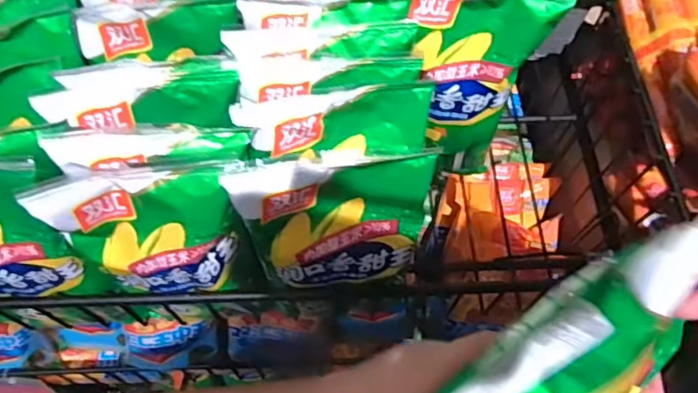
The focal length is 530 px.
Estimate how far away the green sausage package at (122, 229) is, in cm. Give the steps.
Endpoints: (28, 213), (230, 198)
Actual size ~ 11.9 cm
Size in pixels = sqrt((230 - 28)**2 + (213 - 198)**2) = 203 px
Distance from the camera = focal length * actual size / size in pixels = 530 * 11.9 / 203 = 31.1 cm
